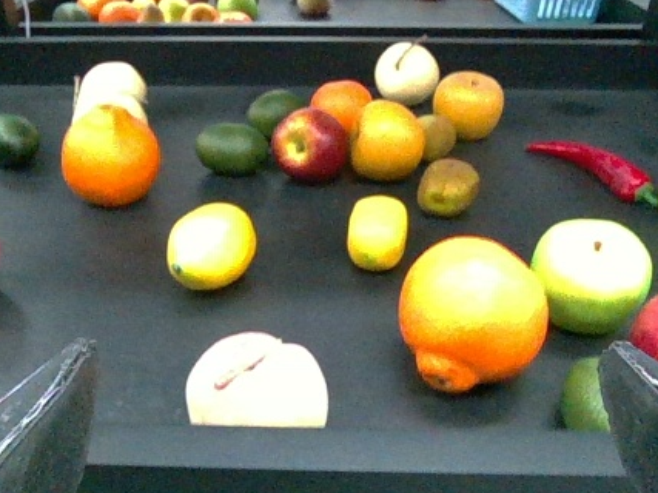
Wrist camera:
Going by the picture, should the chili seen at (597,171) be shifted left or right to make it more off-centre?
right

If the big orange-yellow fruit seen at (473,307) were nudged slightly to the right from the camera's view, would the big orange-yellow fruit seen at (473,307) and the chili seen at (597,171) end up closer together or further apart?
closer together

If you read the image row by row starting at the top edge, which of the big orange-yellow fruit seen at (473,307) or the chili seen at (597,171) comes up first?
the chili

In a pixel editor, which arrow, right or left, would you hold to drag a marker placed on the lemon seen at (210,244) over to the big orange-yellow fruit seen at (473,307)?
right

